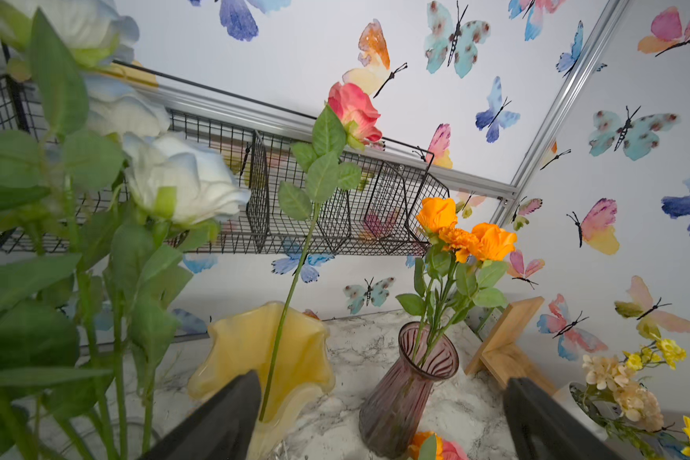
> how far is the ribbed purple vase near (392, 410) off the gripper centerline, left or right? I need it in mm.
Right 17mm
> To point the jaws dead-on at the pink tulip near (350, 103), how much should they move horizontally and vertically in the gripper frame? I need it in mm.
Left 37mm and up 80mm
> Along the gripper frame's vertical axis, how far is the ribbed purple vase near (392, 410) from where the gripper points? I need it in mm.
Down 322mm
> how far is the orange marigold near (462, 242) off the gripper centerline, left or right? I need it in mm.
Right 119mm
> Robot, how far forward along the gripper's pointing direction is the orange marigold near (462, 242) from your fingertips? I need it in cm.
27.9cm
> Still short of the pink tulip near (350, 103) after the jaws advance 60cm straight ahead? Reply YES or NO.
NO
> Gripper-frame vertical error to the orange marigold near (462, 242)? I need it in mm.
Down 91mm
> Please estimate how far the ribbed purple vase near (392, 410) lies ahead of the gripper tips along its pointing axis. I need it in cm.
19.3cm
